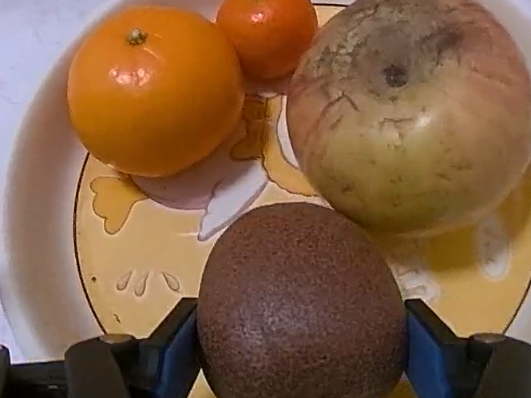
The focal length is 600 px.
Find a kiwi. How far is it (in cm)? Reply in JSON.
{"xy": [300, 311], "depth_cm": 11.9}
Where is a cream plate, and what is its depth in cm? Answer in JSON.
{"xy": [97, 252], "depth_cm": 20.0}
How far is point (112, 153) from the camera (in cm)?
18.7
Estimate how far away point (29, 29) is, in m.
0.266
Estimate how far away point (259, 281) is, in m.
0.124
